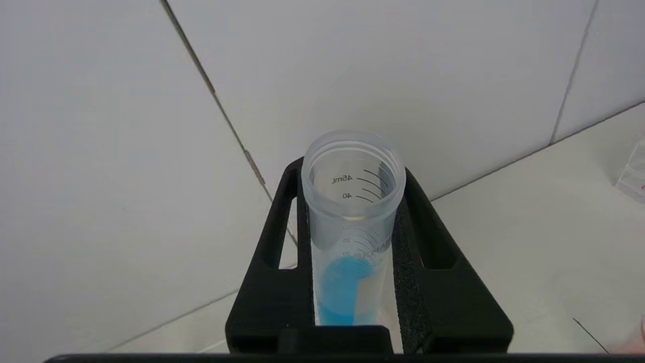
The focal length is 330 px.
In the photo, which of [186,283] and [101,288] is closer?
[101,288]

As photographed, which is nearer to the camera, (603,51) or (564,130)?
(603,51)

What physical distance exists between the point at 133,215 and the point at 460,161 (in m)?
0.383

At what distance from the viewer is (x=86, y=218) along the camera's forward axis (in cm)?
29.4

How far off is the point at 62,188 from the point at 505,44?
0.436 m

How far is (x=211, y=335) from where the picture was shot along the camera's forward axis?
15.91 inches

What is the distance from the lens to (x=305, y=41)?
261 millimetres

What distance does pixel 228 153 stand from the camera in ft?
0.985

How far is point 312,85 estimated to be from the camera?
288 millimetres

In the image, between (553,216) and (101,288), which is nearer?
(101,288)

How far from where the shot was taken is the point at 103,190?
0.283m

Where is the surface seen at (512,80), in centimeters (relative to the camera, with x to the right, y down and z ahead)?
(22.0, -11.2, 36.7)

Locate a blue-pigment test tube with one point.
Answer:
[353,231]

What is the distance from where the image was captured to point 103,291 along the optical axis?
35.5 cm

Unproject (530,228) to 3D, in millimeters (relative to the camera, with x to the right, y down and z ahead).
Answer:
(263, 61, 401)

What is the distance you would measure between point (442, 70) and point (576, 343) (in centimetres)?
29.1

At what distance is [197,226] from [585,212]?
0.455m

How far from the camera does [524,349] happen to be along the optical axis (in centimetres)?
31.8
